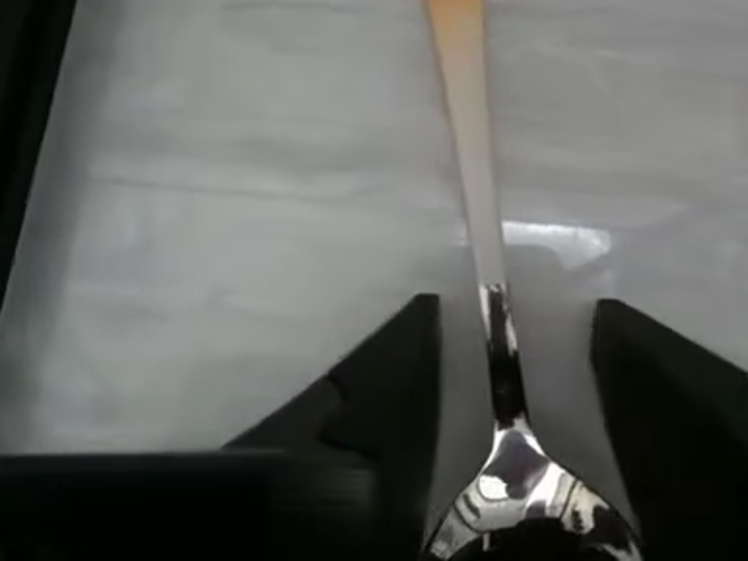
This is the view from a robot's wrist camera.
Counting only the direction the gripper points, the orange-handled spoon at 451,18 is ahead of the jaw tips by 2.6 cm.
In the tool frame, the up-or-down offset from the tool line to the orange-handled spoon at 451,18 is 5.0 cm up.
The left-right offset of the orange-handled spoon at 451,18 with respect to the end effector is 1.2 cm left.
